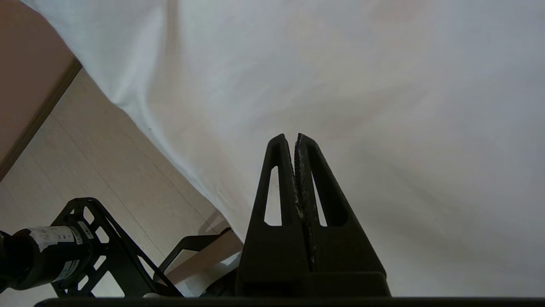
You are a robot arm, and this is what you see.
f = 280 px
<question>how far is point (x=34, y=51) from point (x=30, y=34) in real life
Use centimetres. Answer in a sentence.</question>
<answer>Going straight from point (x=30, y=34) to point (x=34, y=51) covers 7 centimetres.</answer>
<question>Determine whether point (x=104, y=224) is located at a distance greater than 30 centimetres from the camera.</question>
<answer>yes</answer>
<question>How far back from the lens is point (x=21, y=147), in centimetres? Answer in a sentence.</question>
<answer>Looking through the camera, point (x=21, y=147) is about 137 centimetres away.</answer>
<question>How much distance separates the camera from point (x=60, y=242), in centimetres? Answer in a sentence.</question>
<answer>From the lens, point (x=60, y=242) is about 43 centimetres away.</answer>
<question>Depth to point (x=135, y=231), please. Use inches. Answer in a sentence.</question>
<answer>In camera coordinates, point (x=135, y=231) has a depth of 42 inches.</answer>
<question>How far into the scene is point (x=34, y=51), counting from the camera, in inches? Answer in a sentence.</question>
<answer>From where the picture was taken, point (x=34, y=51) is about 46 inches away.</answer>
